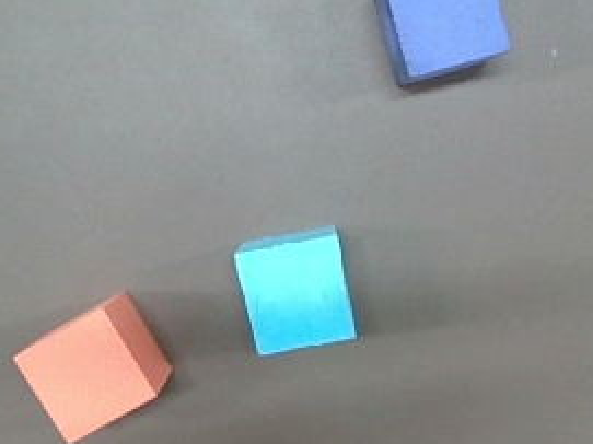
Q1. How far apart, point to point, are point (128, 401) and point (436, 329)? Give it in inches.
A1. 7.8 inches or so.

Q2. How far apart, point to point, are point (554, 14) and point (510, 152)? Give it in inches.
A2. 3.5 inches or so.

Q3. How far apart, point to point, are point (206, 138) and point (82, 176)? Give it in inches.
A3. 3.2 inches or so.

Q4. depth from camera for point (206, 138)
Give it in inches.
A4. It's 21.0 inches away.

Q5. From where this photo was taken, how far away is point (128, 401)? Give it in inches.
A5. Roughly 19.1 inches.

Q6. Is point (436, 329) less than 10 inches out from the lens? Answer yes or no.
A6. No.

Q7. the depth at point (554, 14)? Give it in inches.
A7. Roughly 20.7 inches.

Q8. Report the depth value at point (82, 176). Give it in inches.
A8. That's 21.1 inches.

